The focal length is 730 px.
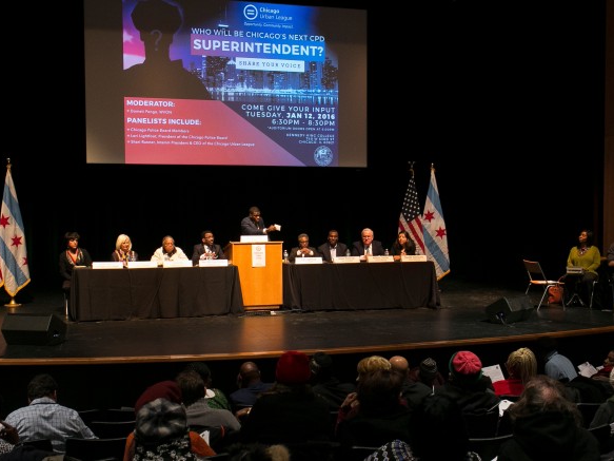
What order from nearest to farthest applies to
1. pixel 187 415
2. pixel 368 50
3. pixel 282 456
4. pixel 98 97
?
pixel 282 456 < pixel 187 415 < pixel 98 97 < pixel 368 50

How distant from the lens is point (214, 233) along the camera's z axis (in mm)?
13043

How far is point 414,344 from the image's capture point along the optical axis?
6.65 meters

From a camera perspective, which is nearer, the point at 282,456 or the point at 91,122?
the point at 282,456

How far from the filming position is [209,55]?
416 inches

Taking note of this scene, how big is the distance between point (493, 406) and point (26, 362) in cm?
394

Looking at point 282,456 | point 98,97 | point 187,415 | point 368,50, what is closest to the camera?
point 282,456

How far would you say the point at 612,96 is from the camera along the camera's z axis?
10.3m

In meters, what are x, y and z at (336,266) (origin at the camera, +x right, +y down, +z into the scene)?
(0.38, 0.46, 9.27)

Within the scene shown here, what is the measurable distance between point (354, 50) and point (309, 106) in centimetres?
116

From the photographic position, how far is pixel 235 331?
24.9 feet

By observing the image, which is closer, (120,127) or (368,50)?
(120,127)

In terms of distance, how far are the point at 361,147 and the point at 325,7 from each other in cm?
216

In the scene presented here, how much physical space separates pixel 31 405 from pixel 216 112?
24.1 ft

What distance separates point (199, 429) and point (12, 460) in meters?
0.98

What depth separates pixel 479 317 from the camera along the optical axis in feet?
28.2

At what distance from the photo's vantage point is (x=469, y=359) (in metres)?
3.70

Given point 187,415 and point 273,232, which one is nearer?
point 187,415

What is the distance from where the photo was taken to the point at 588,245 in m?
9.53

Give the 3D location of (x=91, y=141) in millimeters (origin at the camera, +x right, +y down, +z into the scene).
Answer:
(-3033, -1243, 10322)

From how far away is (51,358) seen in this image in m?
6.11

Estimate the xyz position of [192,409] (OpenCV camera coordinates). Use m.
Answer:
(-0.58, 0.90, 3.68)

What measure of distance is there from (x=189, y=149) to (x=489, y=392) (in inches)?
296
